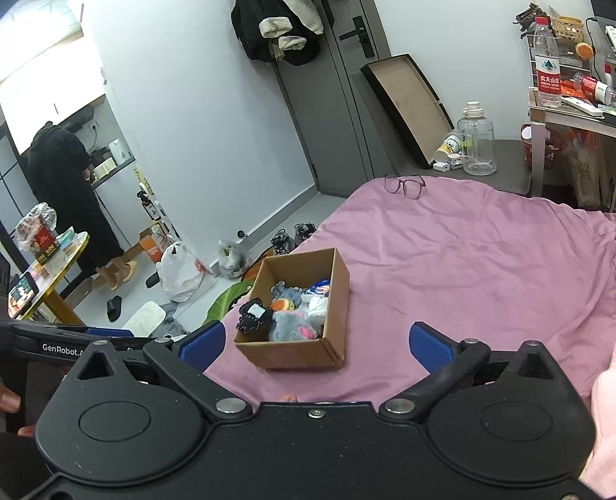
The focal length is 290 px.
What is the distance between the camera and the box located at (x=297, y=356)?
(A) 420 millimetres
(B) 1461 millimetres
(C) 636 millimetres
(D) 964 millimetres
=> (A)
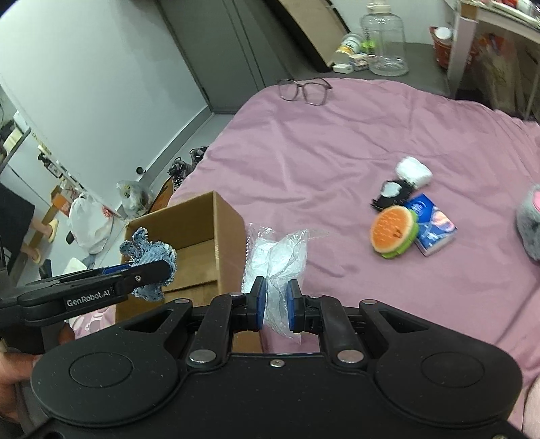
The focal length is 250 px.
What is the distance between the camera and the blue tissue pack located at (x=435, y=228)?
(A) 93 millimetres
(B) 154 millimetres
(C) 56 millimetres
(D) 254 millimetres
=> (D)
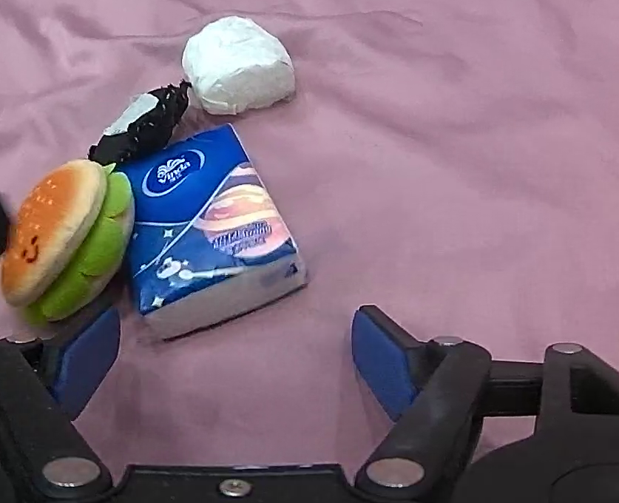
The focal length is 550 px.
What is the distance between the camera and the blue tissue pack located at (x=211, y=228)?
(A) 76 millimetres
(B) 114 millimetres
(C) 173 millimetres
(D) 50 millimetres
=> (C)
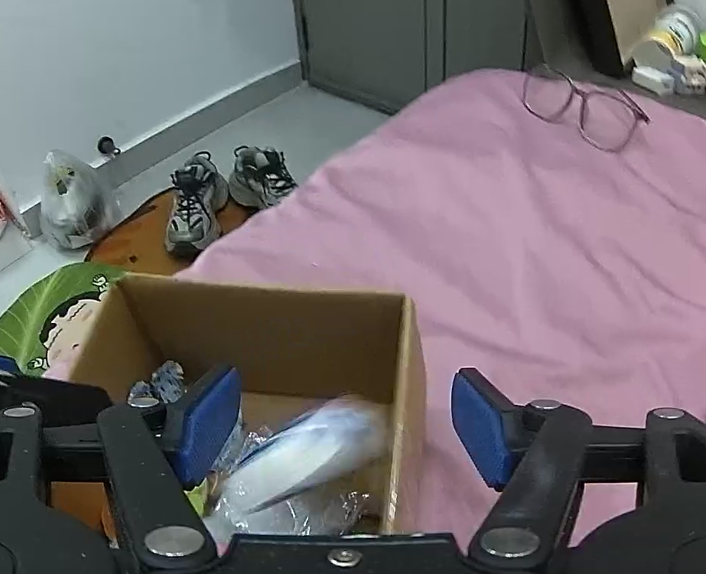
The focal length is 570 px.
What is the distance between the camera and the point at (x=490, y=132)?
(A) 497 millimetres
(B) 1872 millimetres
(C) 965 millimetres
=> (A)
